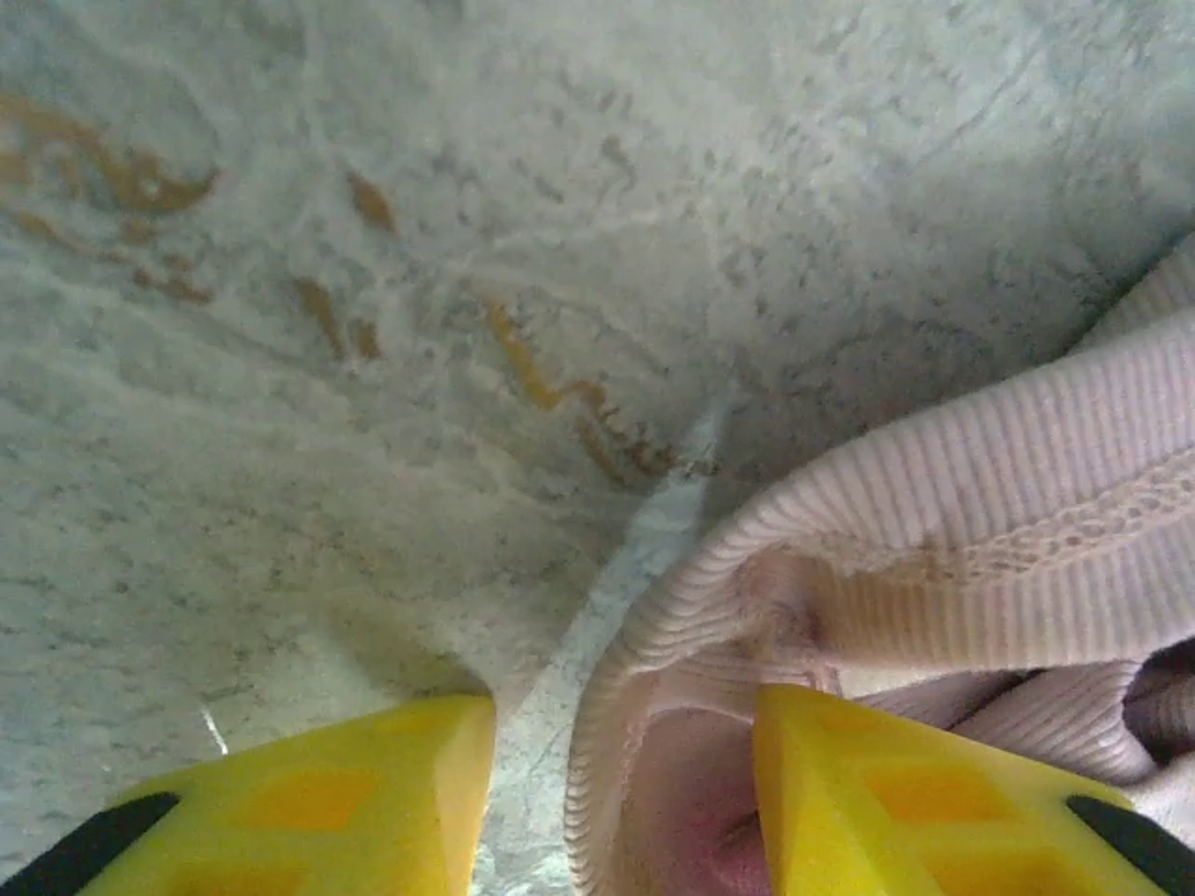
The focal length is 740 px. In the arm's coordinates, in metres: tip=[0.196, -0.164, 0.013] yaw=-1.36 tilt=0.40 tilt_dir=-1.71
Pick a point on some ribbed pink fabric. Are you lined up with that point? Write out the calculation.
Ribbed pink fabric: pixel (977, 570)
Where the gripper would land: (616, 724)
Gap right in the image ≈ 0.034 m
Gap up in the image ≈ 0.029 m
Image right, in the arm's axes = (cos(yaw), sin(yaw)) = (cos(-1.36), sin(-1.36)) = (0.209, -0.978)
Image up, in the arm's axes = (-sin(yaw), cos(yaw)) = (0.978, 0.209)
Move = gap right × image right + gap up × image up = 0.034 × (0.209, -0.978) + 0.029 × (0.978, 0.209) = (0.035, -0.027) m
Goal = tip + move = (0.196, -0.164) + (0.035, -0.027) = (0.231, -0.191) m
Distance to move = √(0.035² + (-0.027)²) = 0.044 m
Lined up (within 0.02 m)? 0.044 ≥ 0.02, so no
